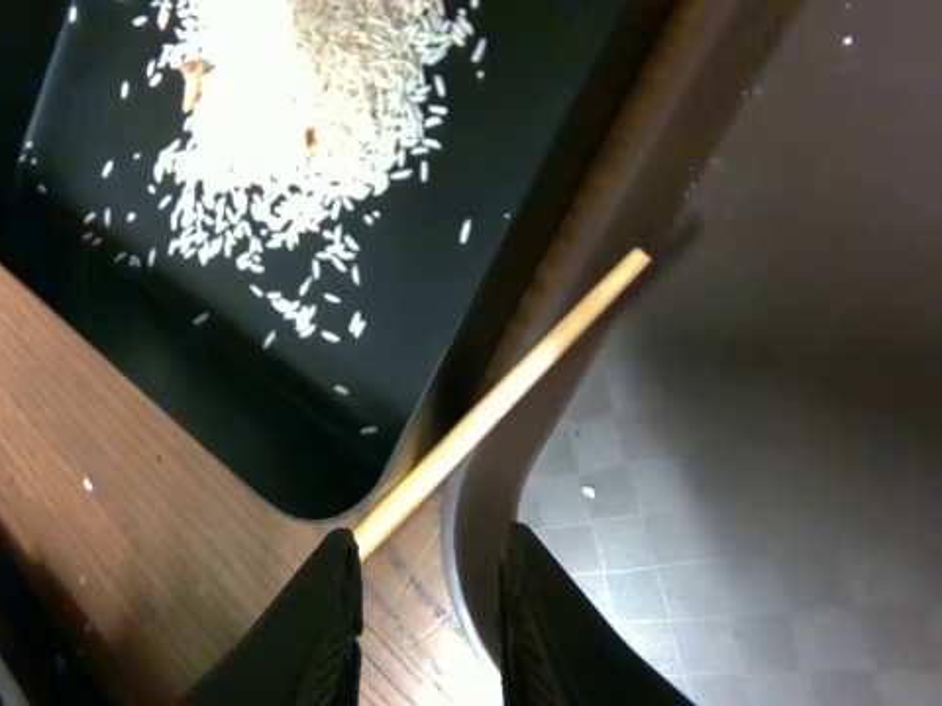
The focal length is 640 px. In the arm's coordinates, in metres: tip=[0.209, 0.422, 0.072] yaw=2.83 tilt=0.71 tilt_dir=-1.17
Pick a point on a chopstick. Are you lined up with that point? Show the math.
Chopstick: pixel (489, 410)
Going straight down, the gripper lands at: (567, 510)
Offset right in the picture ≈ -0.012 m
Offset up in the picture ≈ 0.025 m
Picture right, in the arm's axes = (cos(yaw), sin(yaw)) = (cos(2.83), sin(2.83)) = (-0.952, 0.307)
Picture up, in the arm's axes = (-sin(yaw), cos(yaw)) = (-0.307, -0.952)
Move = offset right · picture right + offset up · picture up = -0.012 · (-0.952, 0.307) + 0.025 · (-0.307, -0.952) = (0.004, -0.027) m
Goal = tip + move = (0.209, 0.422) + (0.004, -0.027) = (0.213, 0.395) m
Distance to move = √(0.004² + (-0.027)²) = 0.027 m
Lined up (within 0.02 m)? 0.027 ≥ 0.02, so no
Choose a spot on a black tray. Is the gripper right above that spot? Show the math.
Black tray: pixel (18, 99)
Going straight down, the gripper lands at: (567, 510)
Offset right in the picture ≈ -0.242 m
Offset up in the picture ≈ 0.162 m
Picture right, in the arm's axes = (cos(yaw), sin(yaw)) = (cos(2.83), sin(2.83)) = (-0.952, 0.307)
Picture up, in the arm's axes = (-sin(yaw), cos(yaw)) = (-0.307, -0.952)
Move = offset right · picture right + offset up · picture up = -0.242 · (-0.952, 0.307) + 0.162 · (-0.307, -0.952) = (0.181, -0.229) m
Goal = tip + move = (0.209, 0.422) + (0.181, -0.229) = (0.390, 0.193) m
Distance to move = √(0.181² + (-0.229)²) = 0.292 m
Lined up (within 0.02 m)? 0.292 ≥ 0.02, so no
